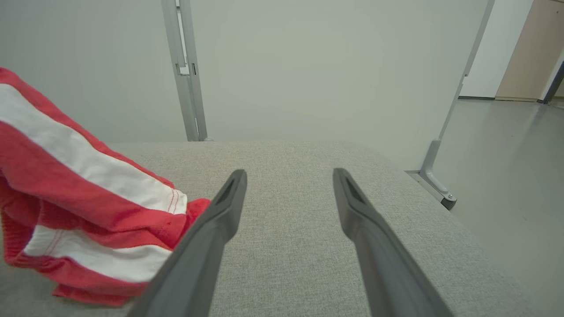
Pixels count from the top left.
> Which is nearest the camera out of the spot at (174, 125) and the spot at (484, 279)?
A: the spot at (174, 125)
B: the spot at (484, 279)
B: the spot at (484, 279)
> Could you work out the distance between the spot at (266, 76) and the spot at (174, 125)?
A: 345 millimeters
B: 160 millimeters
A: 345 millimeters
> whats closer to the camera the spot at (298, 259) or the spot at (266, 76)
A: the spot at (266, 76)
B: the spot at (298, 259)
B: the spot at (298, 259)
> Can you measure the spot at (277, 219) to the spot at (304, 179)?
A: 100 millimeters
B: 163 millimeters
A: 100 millimeters
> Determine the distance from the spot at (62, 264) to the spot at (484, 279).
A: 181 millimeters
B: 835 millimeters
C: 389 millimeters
C: 389 millimeters
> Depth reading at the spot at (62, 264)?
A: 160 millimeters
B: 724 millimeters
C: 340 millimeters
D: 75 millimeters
A: 160 millimeters
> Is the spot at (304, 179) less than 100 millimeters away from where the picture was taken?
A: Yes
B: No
B: No
